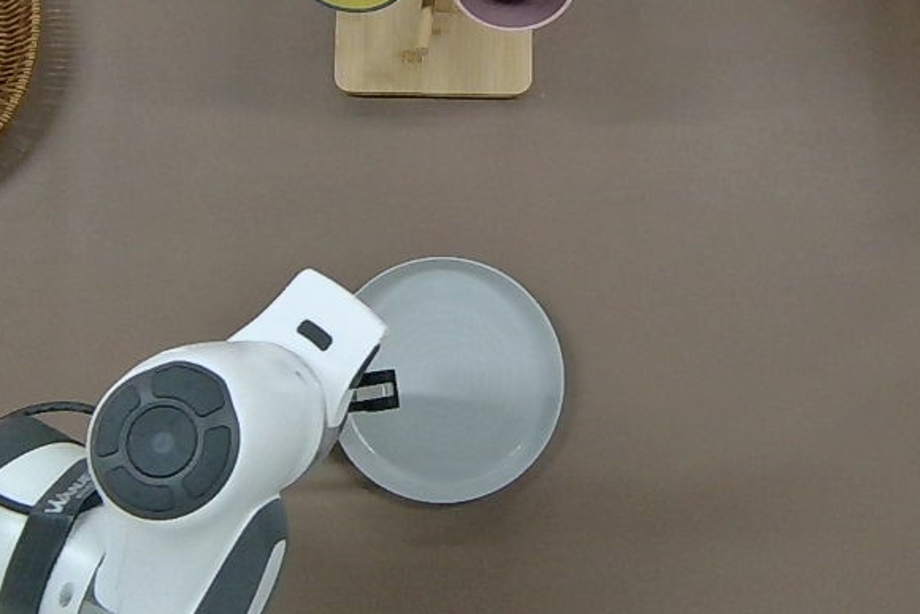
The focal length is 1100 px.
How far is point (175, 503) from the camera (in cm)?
49.1
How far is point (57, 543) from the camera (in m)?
0.53
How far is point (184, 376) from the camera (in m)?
0.51
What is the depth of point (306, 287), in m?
0.65
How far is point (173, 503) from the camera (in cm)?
49.1
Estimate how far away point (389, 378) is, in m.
0.76
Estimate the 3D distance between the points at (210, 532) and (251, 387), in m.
0.07
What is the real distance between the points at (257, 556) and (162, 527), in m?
0.06
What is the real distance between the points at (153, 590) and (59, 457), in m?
0.10
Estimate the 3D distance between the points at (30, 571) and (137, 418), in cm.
10.2
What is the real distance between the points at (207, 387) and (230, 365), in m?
0.02
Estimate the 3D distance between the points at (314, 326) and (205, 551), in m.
0.16
